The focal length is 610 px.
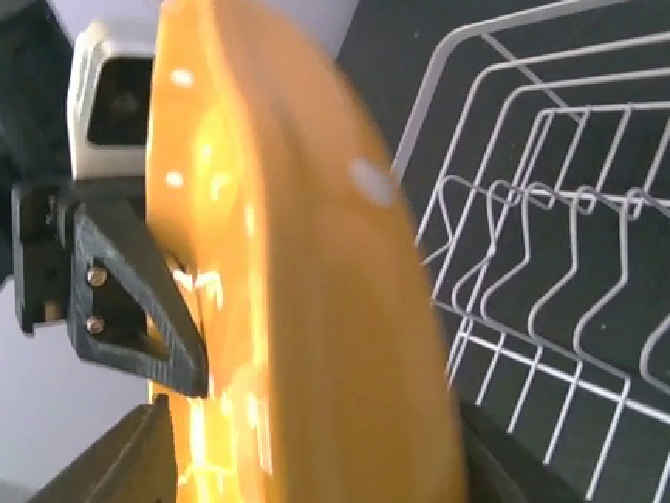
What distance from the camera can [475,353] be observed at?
1.493 ft

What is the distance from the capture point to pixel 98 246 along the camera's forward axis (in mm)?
213

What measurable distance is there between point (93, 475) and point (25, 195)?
0.613 feet

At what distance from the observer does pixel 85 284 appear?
8.82 inches

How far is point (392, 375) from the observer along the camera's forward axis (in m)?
0.072

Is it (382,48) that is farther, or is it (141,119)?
(382,48)

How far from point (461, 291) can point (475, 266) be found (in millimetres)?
22

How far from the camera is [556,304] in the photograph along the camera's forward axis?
412mm

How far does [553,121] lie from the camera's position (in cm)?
46.5

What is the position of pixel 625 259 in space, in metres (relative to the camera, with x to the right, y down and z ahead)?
(0.175, 0.004, 0.379)

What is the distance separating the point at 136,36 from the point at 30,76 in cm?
9.2

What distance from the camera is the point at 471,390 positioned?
44.9 cm

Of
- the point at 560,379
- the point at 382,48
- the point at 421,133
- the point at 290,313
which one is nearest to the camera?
the point at 290,313

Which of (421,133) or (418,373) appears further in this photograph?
(421,133)

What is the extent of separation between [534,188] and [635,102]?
8.4cm

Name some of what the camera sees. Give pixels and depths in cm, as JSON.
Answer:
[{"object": "tines", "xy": [604, 296], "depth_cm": 38.2}]

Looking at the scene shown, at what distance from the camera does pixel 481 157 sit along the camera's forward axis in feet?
1.706

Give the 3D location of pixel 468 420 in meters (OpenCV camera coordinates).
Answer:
(0.018, 0.022, 0.084)
